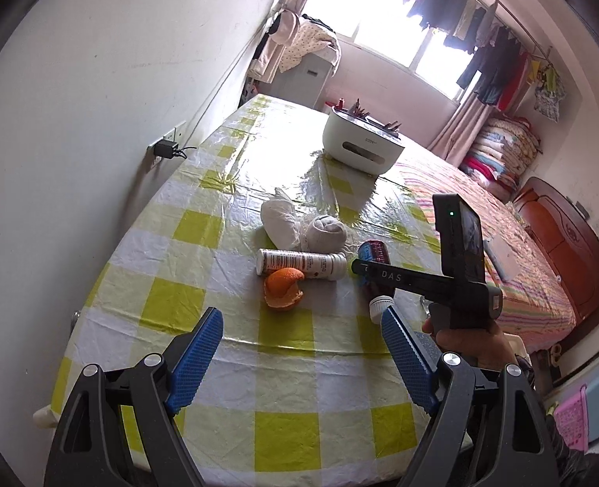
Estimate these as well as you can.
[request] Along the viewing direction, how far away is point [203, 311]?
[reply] It's 211 mm away.
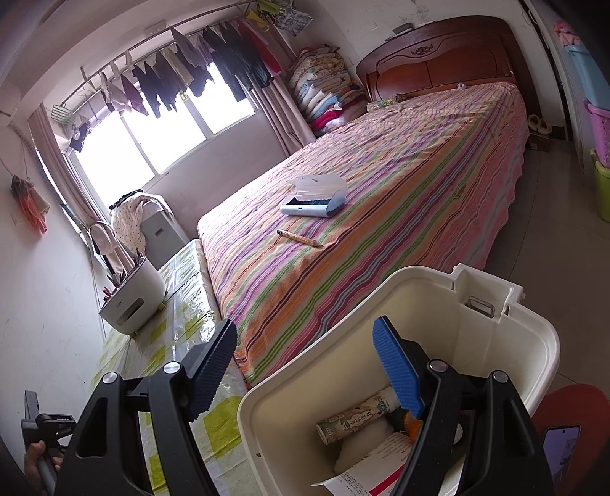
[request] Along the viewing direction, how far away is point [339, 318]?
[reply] It's 310 mm away.
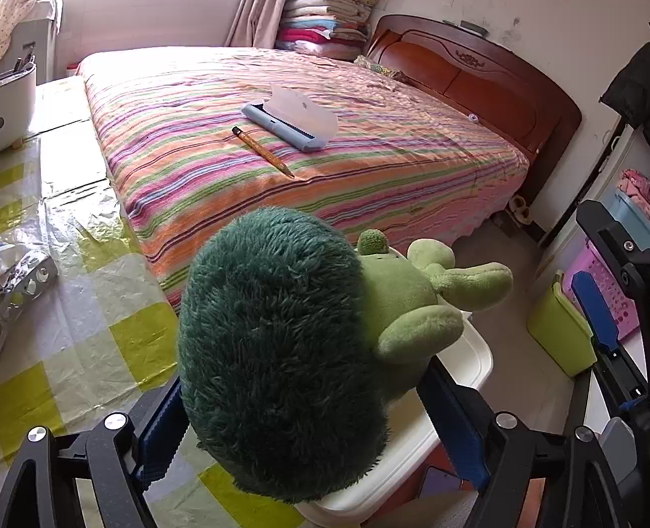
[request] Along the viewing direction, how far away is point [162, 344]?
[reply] It's 171 mm away.
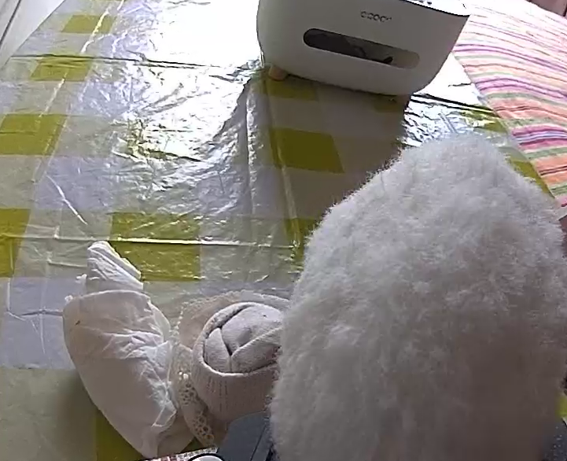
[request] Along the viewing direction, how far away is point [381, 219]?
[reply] It's 87 mm away.
